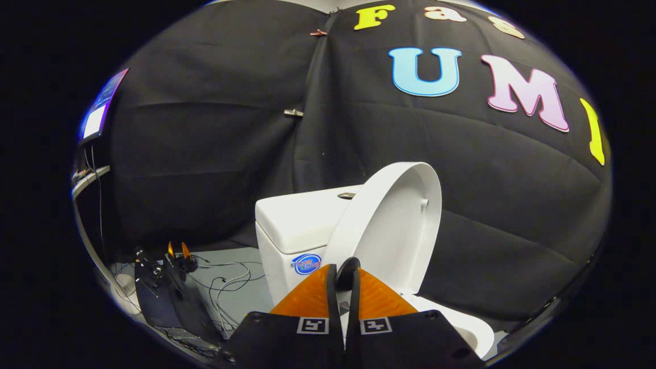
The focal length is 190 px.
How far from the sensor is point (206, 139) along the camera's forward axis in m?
0.727

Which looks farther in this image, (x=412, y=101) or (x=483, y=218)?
(x=412, y=101)

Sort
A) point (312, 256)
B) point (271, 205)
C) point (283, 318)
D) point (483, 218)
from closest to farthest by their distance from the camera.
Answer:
point (283, 318) → point (312, 256) → point (271, 205) → point (483, 218)

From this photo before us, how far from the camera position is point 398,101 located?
0.668 meters

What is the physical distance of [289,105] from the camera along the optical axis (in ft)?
3.081

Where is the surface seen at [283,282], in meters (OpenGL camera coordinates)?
(-0.066, -0.153, -0.218)

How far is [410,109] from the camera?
0.638 meters

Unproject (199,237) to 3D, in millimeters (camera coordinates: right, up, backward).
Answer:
(-810, -354, -913)

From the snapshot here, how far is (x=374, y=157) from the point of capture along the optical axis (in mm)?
794

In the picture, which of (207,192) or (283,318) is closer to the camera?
(283,318)

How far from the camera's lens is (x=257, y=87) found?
76.7 cm

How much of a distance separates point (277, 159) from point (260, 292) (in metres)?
0.842

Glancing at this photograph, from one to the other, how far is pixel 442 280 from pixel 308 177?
0.933 m

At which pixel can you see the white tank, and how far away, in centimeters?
(296, 219), 21.7 centimeters

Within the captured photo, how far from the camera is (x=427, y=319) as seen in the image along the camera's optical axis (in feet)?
0.174

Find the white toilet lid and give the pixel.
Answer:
(395, 226)

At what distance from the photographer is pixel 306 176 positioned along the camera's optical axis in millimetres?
1095

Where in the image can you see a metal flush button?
[346, 196]

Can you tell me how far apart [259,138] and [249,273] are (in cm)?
85.3

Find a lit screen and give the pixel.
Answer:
[99,110]

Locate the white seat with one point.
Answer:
(466, 327)

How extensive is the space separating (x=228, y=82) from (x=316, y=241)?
2.955 feet
